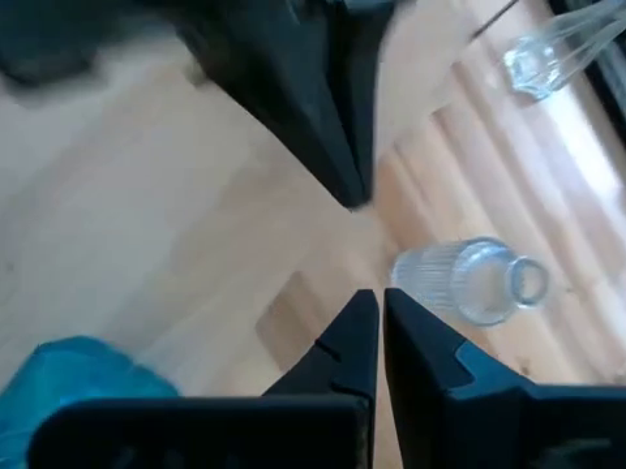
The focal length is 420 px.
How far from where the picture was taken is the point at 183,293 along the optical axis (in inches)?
10.44

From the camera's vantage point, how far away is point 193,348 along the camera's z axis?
26.4 cm

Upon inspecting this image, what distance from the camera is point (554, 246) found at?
390 millimetres

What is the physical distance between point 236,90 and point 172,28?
0.035 metres

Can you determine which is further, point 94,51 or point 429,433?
point 94,51

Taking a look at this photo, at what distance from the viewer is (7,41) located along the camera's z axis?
0.091 meters

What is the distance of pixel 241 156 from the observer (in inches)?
11.05

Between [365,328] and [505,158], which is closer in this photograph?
[365,328]

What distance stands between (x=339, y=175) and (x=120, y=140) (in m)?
0.170

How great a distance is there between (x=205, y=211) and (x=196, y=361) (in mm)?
93

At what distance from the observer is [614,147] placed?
416 millimetres

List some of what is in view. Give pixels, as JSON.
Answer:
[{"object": "clear vase", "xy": [471, 278]}]

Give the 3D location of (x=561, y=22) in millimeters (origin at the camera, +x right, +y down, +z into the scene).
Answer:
(252, -215, 410)

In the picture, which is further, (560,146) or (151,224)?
(560,146)

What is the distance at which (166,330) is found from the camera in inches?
10.28

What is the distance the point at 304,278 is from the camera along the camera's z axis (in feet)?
1.084

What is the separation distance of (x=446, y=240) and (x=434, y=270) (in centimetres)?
7.8

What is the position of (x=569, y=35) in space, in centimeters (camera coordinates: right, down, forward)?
(26.0, -20.2, 41.0)
